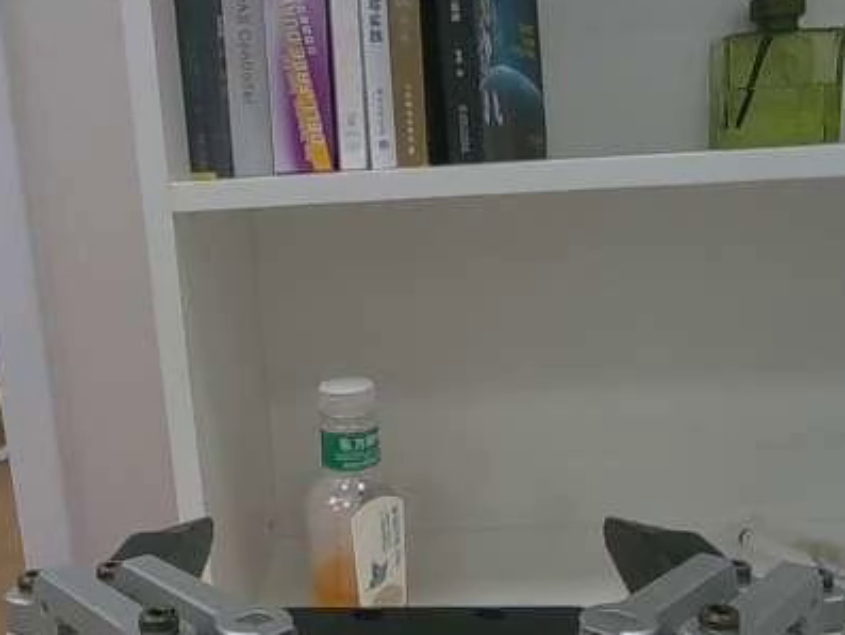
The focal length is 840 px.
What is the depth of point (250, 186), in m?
0.480
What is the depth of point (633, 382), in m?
0.723
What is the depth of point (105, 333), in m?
0.747
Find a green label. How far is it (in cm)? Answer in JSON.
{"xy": [360, 442], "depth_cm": 53.6}
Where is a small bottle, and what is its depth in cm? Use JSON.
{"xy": [782, 101], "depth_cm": 63.5}
